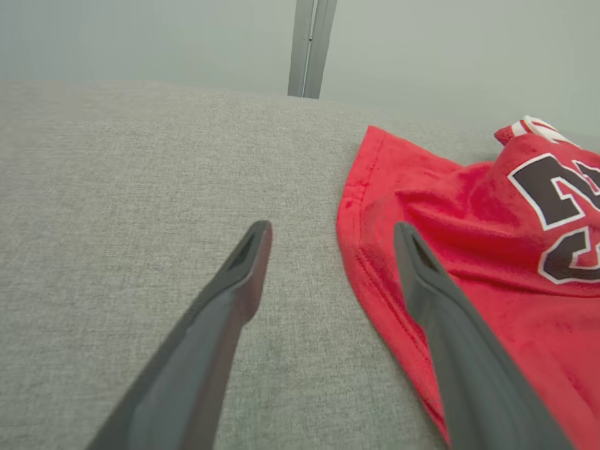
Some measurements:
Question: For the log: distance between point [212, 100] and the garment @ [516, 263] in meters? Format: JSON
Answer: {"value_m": 0.317}

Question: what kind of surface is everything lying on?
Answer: it's a plain grey surface that looks like fabric.

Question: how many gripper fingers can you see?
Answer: there are two gripper fingers.

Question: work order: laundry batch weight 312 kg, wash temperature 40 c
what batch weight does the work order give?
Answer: 312 kg

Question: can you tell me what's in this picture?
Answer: a red jersey-like garment with black and white lettering or numbers lies on a grey surface, with two dark gripper fingers reaching in from the bottom.

